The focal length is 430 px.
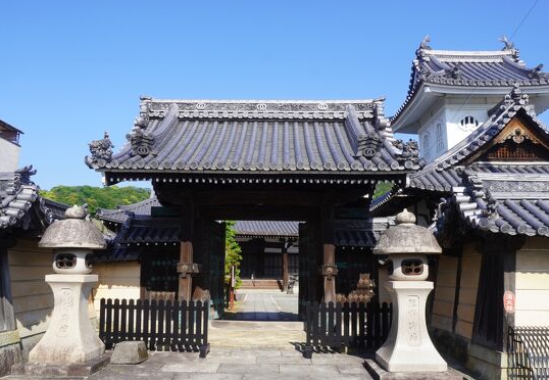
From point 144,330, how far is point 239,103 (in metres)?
7.91

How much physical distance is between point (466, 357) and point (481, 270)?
73.8 inches

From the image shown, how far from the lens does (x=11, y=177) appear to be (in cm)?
869

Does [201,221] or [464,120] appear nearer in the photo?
[201,221]

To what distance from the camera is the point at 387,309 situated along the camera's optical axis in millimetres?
10053

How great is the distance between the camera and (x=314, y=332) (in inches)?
391

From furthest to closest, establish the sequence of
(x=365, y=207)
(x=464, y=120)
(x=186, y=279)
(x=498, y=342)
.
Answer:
(x=464, y=120) → (x=365, y=207) → (x=186, y=279) → (x=498, y=342)

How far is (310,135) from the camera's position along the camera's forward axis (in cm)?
1319

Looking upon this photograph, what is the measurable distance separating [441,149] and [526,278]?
1626 centimetres

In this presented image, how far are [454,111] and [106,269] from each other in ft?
59.8

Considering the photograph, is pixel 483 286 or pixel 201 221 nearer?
pixel 483 286

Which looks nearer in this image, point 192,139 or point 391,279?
point 391,279

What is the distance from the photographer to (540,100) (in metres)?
22.1

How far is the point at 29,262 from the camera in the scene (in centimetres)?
937

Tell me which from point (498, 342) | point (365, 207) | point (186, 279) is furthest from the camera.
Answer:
point (365, 207)

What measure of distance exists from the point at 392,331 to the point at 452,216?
104 inches

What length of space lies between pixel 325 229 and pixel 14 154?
111ft

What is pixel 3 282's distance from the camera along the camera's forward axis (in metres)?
8.39

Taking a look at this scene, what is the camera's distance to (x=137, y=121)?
41.8 ft

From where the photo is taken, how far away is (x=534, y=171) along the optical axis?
14.6 m

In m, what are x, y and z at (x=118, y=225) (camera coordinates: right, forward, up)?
(-5.67, 15.42, -1.28)

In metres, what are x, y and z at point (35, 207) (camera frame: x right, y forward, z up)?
(-4.98, 8.77, -0.37)

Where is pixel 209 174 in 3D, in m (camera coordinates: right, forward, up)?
(-1.55, 10.23, 0.37)
